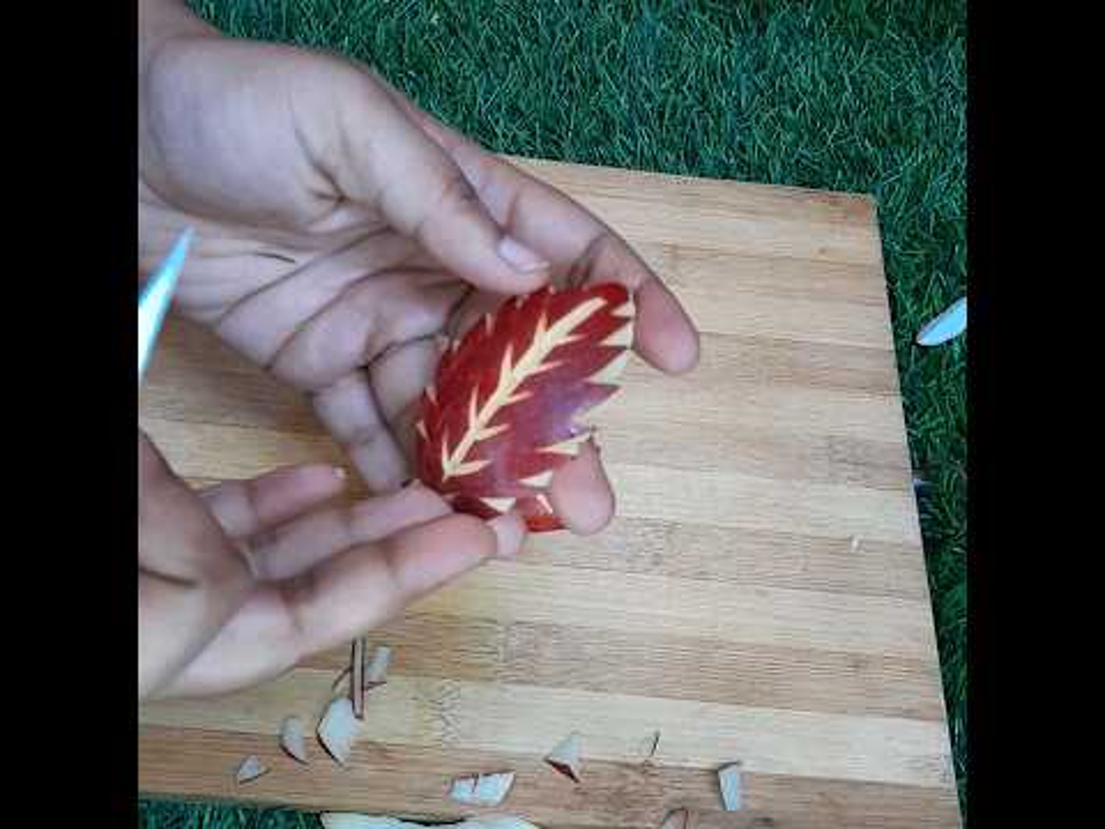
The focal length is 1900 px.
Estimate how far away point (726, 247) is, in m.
0.632
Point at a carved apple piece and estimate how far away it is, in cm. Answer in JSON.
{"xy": [521, 399], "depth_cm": 48.2}
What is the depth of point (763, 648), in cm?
55.9
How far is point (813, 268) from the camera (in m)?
0.632
